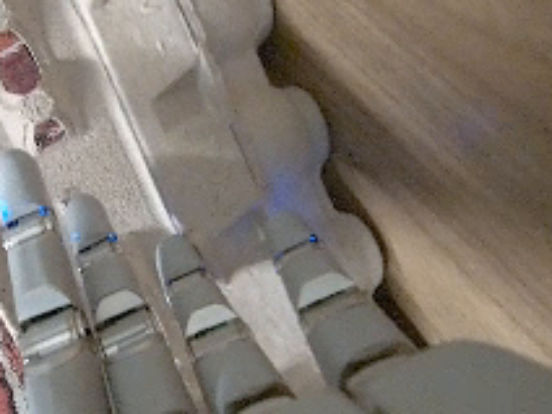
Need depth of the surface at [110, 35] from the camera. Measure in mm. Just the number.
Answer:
184
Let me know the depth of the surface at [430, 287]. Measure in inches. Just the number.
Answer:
8.9
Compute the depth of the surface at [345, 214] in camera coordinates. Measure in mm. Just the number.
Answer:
235
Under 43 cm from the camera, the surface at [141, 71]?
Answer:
Yes.
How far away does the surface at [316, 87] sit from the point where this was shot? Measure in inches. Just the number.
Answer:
9.1
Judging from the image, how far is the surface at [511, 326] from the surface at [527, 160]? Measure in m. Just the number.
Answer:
0.053
